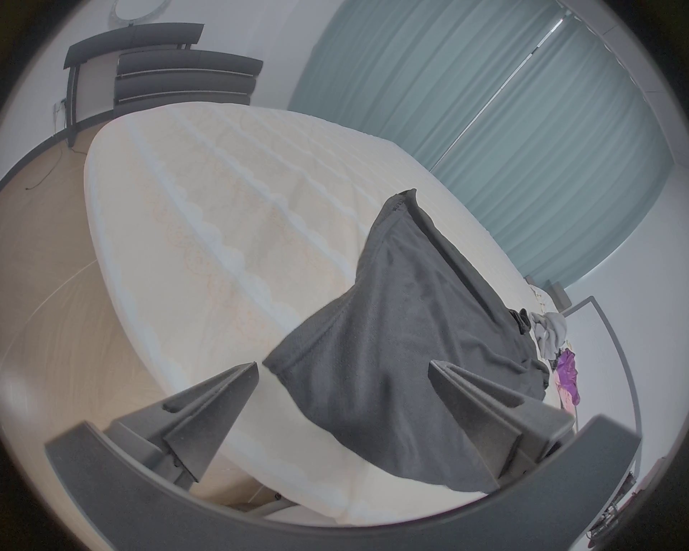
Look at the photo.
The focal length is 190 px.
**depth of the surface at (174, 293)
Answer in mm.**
89 mm

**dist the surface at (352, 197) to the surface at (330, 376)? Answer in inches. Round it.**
9 in

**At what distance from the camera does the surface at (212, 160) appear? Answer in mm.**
157 mm

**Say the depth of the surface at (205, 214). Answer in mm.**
123 mm

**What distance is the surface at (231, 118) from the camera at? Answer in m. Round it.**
0.23 m

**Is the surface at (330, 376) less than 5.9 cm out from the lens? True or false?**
false

